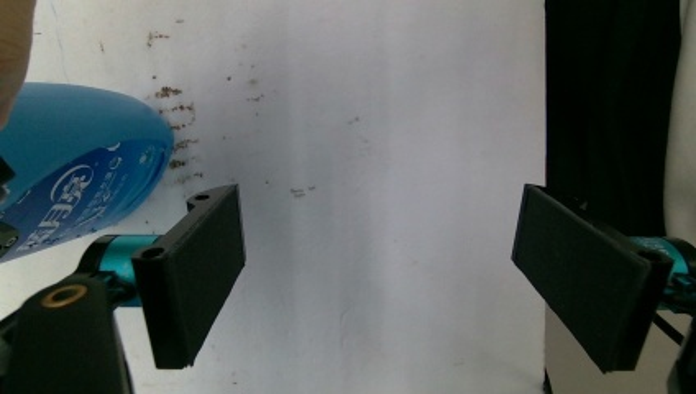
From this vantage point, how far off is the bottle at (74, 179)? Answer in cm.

15 cm

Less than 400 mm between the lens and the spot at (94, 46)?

Yep

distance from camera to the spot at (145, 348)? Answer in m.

0.25 m

